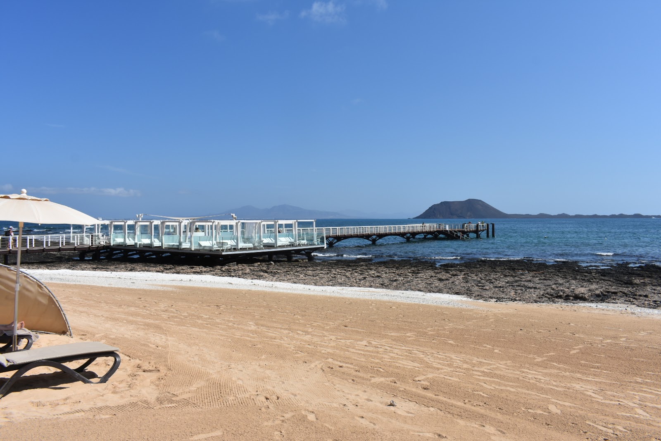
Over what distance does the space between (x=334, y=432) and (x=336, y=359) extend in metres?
2.32

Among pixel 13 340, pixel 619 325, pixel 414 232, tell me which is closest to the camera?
pixel 13 340

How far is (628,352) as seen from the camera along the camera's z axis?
7.27 metres

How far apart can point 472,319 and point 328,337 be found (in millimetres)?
3944

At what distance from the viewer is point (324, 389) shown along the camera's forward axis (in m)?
5.07

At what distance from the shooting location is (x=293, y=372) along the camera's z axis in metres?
5.64

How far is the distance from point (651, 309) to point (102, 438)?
14616mm

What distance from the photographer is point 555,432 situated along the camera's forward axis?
4.19m

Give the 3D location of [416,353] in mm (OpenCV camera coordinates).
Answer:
(1308, 2026, 6715)

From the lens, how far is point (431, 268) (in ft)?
78.9

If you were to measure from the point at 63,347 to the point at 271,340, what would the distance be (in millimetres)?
3058

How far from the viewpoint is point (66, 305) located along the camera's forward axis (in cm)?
960

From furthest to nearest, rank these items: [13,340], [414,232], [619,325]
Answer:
[414,232], [619,325], [13,340]

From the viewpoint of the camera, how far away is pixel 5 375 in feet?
16.9

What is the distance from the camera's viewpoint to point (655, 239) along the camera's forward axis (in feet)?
180

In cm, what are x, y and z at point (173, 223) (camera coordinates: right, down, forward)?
(-1001, 21, 2823)

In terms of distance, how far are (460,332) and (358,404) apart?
14.0 ft

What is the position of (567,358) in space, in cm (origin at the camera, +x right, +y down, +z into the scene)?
(365, 212, 681)

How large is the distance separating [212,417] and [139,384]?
1.29m

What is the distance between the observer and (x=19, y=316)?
20.0 ft

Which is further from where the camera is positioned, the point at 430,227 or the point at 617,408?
the point at 430,227

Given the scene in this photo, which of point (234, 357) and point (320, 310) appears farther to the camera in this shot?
point (320, 310)

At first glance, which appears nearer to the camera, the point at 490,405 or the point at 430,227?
the point at 490,405
